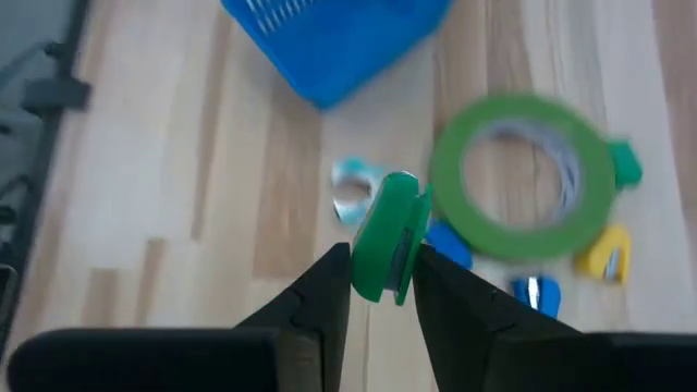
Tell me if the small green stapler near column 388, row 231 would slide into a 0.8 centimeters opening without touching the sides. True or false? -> false
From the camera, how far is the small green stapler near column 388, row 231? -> Maybe 10.3 centimeters.
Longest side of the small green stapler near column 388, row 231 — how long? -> About 4.1 centimeters, I think.
